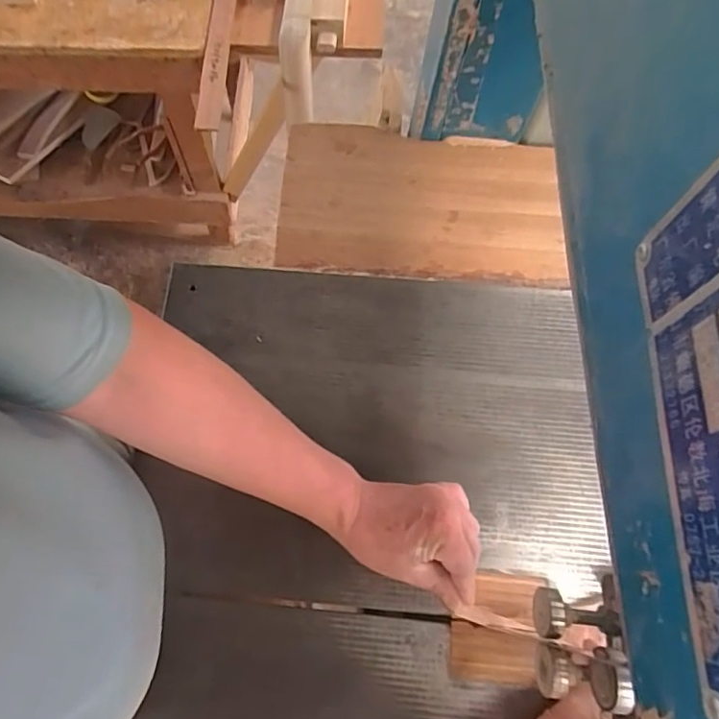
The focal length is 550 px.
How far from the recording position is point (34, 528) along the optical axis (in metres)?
0.25

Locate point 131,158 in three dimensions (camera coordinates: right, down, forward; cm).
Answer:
(-55.3, -48.6, 130.4)

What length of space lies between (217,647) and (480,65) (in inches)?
23.83

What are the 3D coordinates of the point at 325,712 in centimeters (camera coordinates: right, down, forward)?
(-2.9, 29.2, 45.3)

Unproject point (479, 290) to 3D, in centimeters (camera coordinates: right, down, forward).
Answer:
(12.5, -7.3, 60.3)

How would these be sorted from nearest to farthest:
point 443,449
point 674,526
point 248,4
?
point 674,526, point 443,449, point 248,4

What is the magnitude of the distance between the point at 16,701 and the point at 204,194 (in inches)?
49.04

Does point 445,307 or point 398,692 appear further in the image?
point 445,307

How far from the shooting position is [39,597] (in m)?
0.24

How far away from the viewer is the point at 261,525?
1.631 ft

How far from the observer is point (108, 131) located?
52.05 inches

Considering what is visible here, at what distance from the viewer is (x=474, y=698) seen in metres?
0.47

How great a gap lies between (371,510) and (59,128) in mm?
1295

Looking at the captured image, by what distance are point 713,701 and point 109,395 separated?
33.1cm

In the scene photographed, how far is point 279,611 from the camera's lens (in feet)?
1.58

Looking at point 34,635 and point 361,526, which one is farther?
point 361,526

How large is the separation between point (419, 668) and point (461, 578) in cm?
9.1

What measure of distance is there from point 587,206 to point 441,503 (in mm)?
296

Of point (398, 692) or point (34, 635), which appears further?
point (398, 692)

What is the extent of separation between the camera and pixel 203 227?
144.3 centimetres

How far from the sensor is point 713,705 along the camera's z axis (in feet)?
0.41

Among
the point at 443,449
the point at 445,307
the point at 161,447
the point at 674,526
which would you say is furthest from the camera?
the point at 445,307

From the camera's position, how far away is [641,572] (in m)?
0.15
